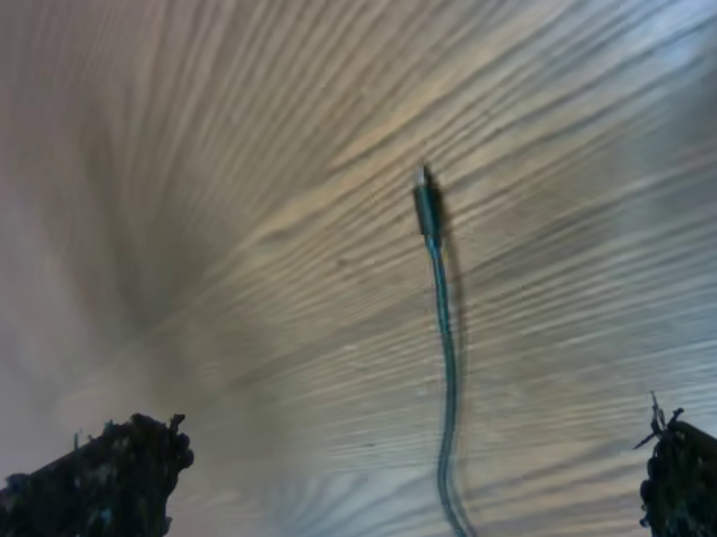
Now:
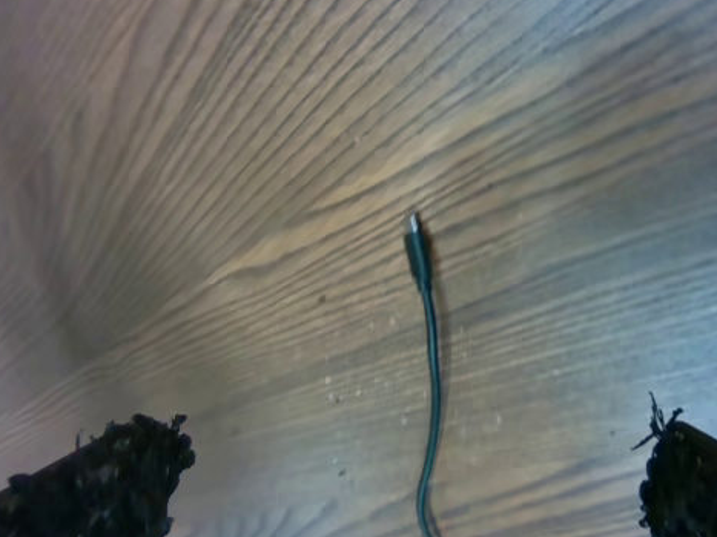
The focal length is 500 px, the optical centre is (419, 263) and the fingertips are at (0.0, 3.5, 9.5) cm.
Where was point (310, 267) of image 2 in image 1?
[330, 229]
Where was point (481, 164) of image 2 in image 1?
[487, 108]
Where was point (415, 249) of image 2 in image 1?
[423, 205]
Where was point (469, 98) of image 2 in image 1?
[471, 35]
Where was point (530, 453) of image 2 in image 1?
[552, 431]
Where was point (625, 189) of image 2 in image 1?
[642, 125]
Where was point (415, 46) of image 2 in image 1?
out of view
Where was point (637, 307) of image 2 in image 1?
[665, 264]
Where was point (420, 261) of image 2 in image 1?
[428, 219]
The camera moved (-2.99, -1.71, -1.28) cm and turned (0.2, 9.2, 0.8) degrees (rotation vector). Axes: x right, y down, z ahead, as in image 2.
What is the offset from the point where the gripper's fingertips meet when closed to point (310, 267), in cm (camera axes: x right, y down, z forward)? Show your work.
Match in image 1: (330, 229)
Lens distortion: small
Without the rotation = (330, 229) rotated by (-0.2, -9.2, -0.8) degrees = (244, 231)
Disparity in x = 244 - 310 = -66 px
Pixels from centre = 244 - 419 = -175 px
Depth = (focal length * move right - pixels from centre * move ahead) / disparity = (500 * (-2.99) - (-175) * (-1.28)) / (-66) = (-1495 - 224) / (-66) = -1719 / (-66) = 26.0 cm
Right of the camera = (x - centre x) * depth / focal length = (310 - 419) * 26.0 / 500 = -5.7 cm
Down from the camera = (y - centre y) * depth / focal length = (267 - 263) * 26.0 / 500 = 0.2 cm
Offset = (right, down, depth) - fingertips = (-5.7, 0.2, 26.0) - (0.0, 3.5, 9.5) = (-5.7, -3.3, 16.5) cm
Between the fingers? no
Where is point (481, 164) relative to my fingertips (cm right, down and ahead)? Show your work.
Match in image 1: (487, 108)
Lens distortion: small
Without the rotation = (487, 108) rotated by (-0.2, -9.2, -0.8) degrees = (404, 111)
Disparity in x = 404 - 481 = -77 px
Pixels from centre = 404 - 419 = -15 px
Depth = (focal length * move right - pixels from centre * move ahead) / disparity = (500 * (-2.99) - (-15) * (-1.28)) / (-77) = (-1495 - 19.2) / (-77) = -1514.2 / (-77) = 19.7 cm
Right of the camera = (x - centre x) * depth / focal length = (481 - 419) * 19.7 / 500 = 2.4 cm
Down from the camera = (y - centre y) * depth / focal length = (164 - 263) * 19.7 / 500 = -3.9 cm
Offset = (right, down, depth) - fingertips = (2.4, -3.9, 19.7) - (0.0, 3.5, 9.5) = (2.4, -7.4, 10.2) cm
Between the fingers? no
